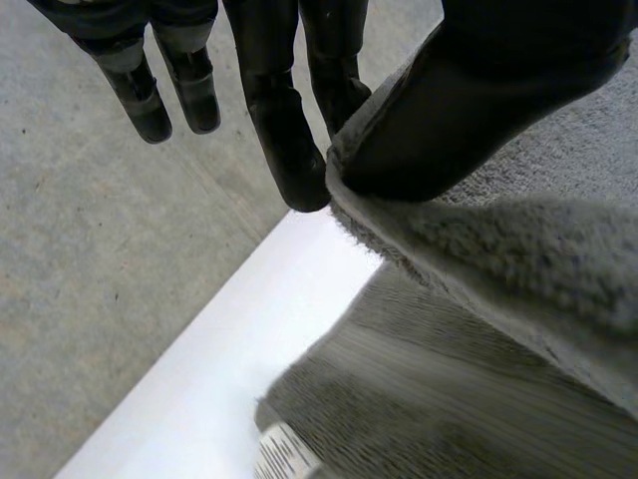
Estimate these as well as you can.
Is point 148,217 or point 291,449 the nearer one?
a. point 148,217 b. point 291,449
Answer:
b
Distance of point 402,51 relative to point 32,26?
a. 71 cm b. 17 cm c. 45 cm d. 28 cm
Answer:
a
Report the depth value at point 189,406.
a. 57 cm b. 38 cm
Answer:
b
